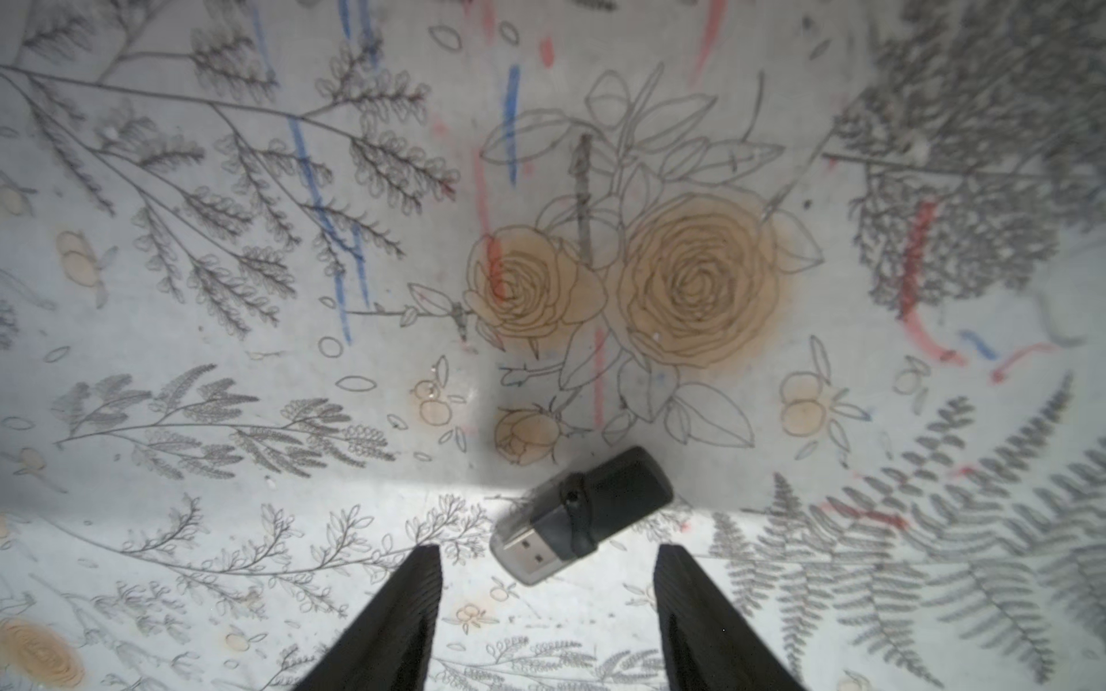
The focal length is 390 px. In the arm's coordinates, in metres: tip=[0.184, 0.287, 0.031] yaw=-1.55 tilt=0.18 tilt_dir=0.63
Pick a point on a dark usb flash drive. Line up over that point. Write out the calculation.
Dark usb flash drive: pixel (601, 500)
Spot straight below the gripper: (555, 524)
Offset right in the image ≈ 0.012 m
Offset up in the image ≈ 0.008 m
Image right, in the arm's axes = (cos(yaw), sin(yaw)) = (cos(-1.55), sin(-1.55)) = (0.021, -1.000)
Image up, in the arm's axes = (-sin(yaw), cos(yaw)) = (1.000, 0.021)
Move = offset right × image right + offset up × image up = 0.012 × (0.021, -1.000) + 0.008 × (1.000, 0.021) = (0.008, -0.012) m
New position = tip + move = (0.184, 0.287) + (0.008, -0.012) = (0.192, 0.275) m
Distance to move = √(0.008² + (-0.012)²) = 0.014 m
Already lined up (within 0.02 m)? 0.014 < 0.02, so yes
